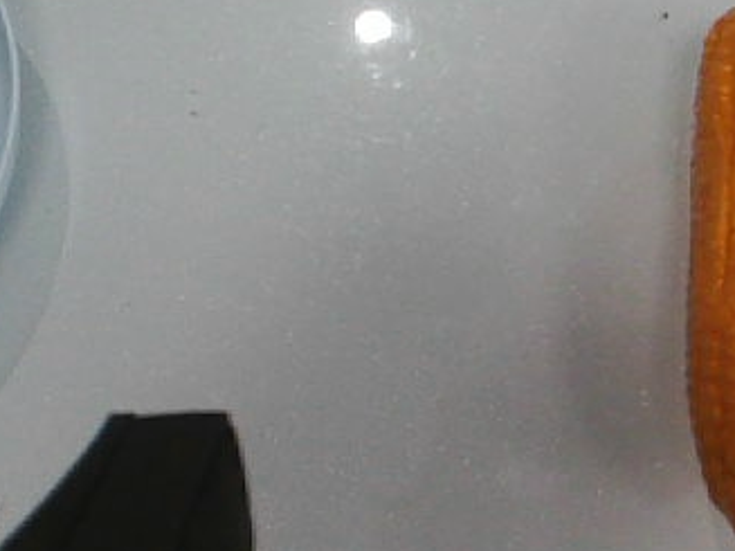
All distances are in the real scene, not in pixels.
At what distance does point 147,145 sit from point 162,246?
1.26 inches

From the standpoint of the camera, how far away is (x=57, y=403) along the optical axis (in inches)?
12.02

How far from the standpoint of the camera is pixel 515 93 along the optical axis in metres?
0.313

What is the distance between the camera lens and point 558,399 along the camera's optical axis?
284 millimetres

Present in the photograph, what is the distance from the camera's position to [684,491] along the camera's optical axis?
0.272 m

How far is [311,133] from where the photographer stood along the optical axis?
0.319 m

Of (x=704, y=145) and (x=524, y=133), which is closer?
(x=704, y=145)

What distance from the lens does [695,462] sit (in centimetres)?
27.3

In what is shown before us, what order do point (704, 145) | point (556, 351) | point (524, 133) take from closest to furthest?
point (704, 145) → point (556, 351) → point (524, 133)

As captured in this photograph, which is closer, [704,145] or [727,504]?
[727,504]

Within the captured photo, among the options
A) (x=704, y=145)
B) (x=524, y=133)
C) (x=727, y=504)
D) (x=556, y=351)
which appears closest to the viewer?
(x=727, y=504)

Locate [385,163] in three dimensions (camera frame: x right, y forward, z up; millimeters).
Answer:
(5, 313, 32)

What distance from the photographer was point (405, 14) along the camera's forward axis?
1.072 feet

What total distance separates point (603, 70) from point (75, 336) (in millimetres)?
163

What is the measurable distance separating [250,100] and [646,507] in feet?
0.520

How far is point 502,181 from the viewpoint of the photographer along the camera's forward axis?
1.002ft

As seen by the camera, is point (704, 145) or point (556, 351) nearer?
point (704, 145)

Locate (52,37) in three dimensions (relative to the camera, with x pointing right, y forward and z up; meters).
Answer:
(-0.093, 0.343, 0.072)

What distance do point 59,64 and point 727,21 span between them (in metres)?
0.194

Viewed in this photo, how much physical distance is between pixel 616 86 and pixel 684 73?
0.020 meters

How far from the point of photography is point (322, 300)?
30.3 centimetres

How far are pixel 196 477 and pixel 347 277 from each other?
20.3 centimetres

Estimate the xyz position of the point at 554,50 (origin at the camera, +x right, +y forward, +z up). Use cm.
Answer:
(5.4, 31.5, 6.5)
